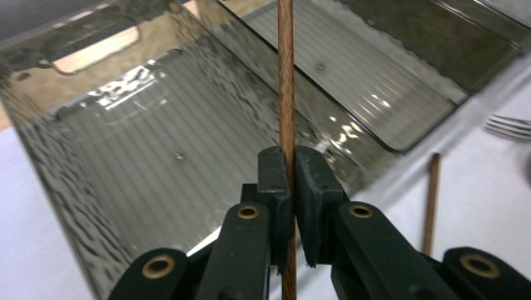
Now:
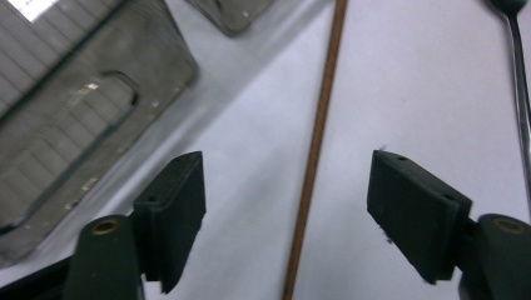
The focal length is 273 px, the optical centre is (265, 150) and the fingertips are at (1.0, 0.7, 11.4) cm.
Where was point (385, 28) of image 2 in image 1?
[466, 200]
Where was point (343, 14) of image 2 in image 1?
[435, 187]
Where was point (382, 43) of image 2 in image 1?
[465, 211]
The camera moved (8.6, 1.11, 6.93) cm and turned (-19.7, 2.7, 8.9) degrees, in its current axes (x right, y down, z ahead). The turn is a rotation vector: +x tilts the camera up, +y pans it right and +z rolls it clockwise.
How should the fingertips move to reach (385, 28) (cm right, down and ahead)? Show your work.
Same point in image 1: (466, 200)
Lens distortion: small
With the camera's turn undone = (466, 200) rotated by (19.7, -2.7, -8.9) degrees = (448, 75)
Parallax in x = 448 − 385 = 63 px
Pixels from centre = 448 − 265 = 183 px
Depth = (focal length × move right − pixels from centre × move ahead) ÷ parallax = (273 × 8.6 − 183 × 6.93) ÷ 63 = (2347.8 − 1268.19) ÷ 63 = 1079.61 ÷ 63 = 17.1 cm
Right of the camera = (x − centre x) × depth ÷ focal length = (385 − 265) × 17.1 ÷ 273 = 7.5 cm
Down from the camera = (y − centre y) × depth ÷ focal length = (28 − 150) × 17.1 ÷ 273 = -7.6 cm
From the fingertips = (right, down, depth) − fingertips = (7.5, -7.6, 17.1) − (1.0, 0.7, 11.4) = (6.5, -8.3, 5.7) cm
Between the fingers? no
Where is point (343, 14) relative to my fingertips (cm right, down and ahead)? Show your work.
Same point in image 1: (435, 187)
Lens distortion: small
With the camera's turn undone = (435, 187) rotated by (19.7, -2.7, -8.9) degrees = (419, 67)
Parallax in x = 419 − 343 = 76 px
Pixels from centre = 419 − 265 = 154 px
Depth = (focal length × move right − pixels from centre × move ahead) ÷ parallax = (273 × 8.6 − 154 × 6.93) ÷ 76 = (2347.8 − 1067.22) ÷ 76 = 1280.58 ÷ 76 = 16.8 cm
Right of the camera ≈ 4.9 cm
Down from the camera ≈ -8.5 cm
From the fingertips = (right, down, depth) − fingertips = (4.9, -8.5, 16.8) − (1.0, 0.7, 11.4) = (3.9, -9.2, 5.4) cm
Between the fingers? no
